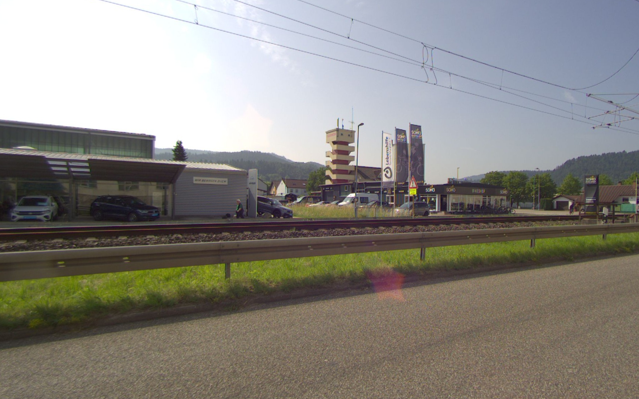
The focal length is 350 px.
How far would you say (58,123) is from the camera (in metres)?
38.7

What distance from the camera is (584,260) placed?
8259mm

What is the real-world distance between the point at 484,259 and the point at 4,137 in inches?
1629

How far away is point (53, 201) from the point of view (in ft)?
70.9

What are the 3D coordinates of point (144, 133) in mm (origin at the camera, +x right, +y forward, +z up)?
(-18670, 38351, 6754)

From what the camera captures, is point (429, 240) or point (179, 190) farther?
point (179, 190)

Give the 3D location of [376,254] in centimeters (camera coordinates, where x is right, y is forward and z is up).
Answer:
(120, 743, -112)

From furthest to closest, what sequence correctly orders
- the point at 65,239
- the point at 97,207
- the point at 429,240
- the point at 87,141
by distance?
the point at 87,141 > the point at 97,207 > the point at 65,239 > the point at 429,240

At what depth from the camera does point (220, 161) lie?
118ft

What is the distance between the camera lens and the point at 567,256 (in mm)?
8541

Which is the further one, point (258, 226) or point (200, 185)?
point (200, 185)

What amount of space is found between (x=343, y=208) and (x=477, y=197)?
78.6ft

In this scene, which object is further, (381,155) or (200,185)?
(381,155)

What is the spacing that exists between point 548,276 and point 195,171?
26766 millimetres

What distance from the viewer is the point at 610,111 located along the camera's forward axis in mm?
23478

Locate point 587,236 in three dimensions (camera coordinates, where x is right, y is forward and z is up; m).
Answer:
(8.56, 10.97, -1.14)

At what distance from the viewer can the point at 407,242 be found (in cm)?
686

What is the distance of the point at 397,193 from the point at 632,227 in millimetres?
44760

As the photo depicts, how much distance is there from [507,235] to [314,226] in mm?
5805

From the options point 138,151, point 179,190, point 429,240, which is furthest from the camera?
point 138,151

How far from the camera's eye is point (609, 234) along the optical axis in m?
11.7

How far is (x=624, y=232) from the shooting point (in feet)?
40.7

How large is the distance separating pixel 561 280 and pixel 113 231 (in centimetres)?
995
